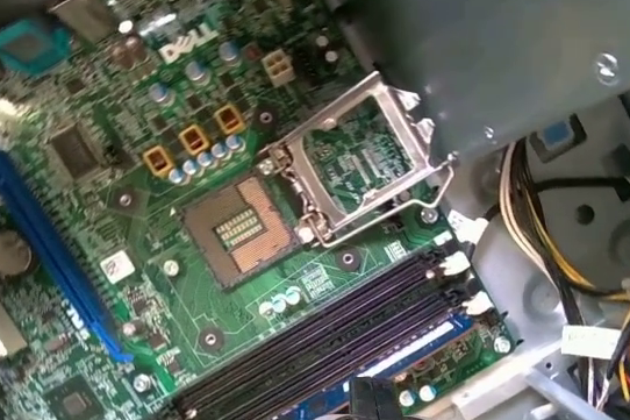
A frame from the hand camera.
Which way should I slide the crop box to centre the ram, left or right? right
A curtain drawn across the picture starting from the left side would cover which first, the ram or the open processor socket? the open processor socket
